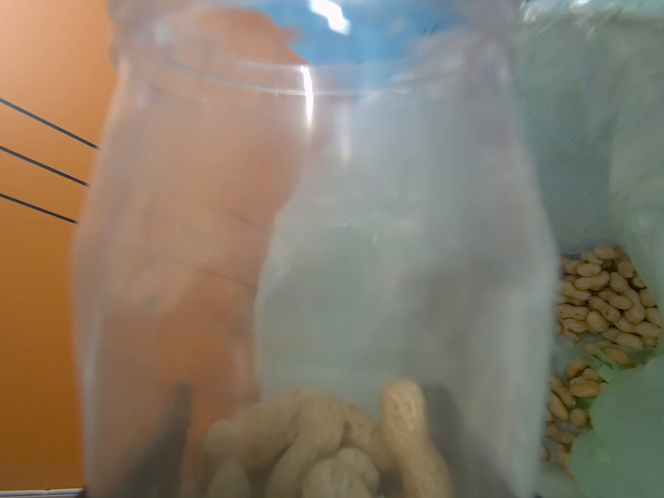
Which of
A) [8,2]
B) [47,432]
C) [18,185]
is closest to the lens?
[8,2]

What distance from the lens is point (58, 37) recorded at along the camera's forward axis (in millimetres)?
249

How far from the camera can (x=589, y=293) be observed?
0.337 m

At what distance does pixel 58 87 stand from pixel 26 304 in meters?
0.204

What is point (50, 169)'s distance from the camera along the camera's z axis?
0.922 feet

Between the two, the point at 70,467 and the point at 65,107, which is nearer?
the point at 65,107

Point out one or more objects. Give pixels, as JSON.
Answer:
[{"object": "open jar", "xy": [317, 247]}]

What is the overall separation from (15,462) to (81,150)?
356 mm

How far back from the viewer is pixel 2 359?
321 mm

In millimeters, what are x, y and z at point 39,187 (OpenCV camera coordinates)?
(-271, -53, 282)

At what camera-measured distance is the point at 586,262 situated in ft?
1.110

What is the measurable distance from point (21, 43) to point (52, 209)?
0.133 meters

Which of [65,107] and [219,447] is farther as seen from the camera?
[65,107]

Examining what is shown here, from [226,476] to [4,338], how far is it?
1.316 ft

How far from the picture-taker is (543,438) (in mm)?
339

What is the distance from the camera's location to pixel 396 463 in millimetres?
72

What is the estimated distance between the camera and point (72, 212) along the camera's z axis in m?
0.303

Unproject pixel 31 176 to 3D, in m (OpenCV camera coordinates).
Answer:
(-0.273, -0.062, 0.276)
